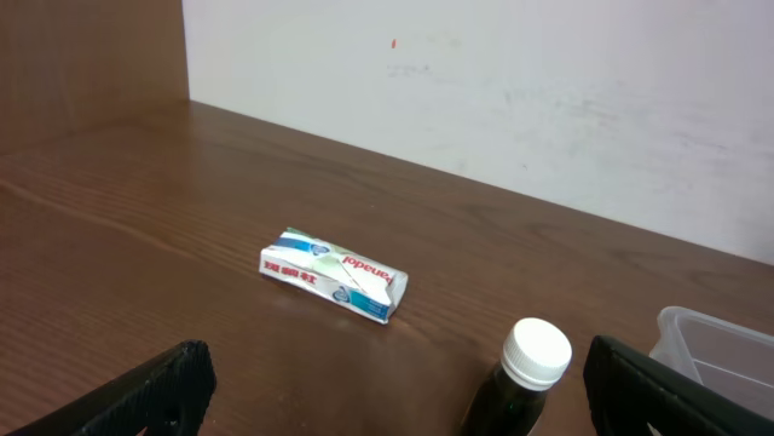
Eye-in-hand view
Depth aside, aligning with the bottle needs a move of 5.9 cm to the right and 9.1 cm down.
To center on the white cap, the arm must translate right.
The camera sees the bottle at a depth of 19.1 cm.
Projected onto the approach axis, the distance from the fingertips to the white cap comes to 6.7 cm.
